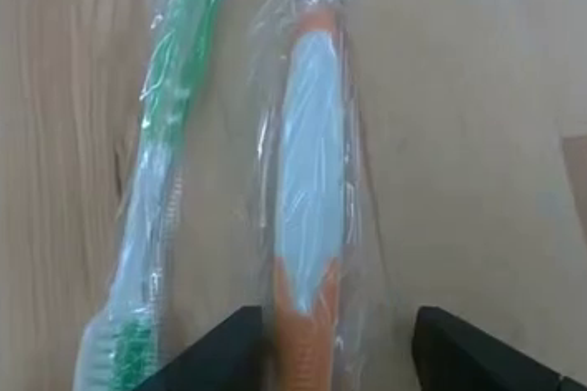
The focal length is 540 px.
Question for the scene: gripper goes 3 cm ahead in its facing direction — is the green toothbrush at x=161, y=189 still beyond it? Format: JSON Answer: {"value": false}
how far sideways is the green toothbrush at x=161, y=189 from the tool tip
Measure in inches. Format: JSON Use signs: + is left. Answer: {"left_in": 1.5}
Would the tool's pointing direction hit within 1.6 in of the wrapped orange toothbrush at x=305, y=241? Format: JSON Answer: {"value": true}
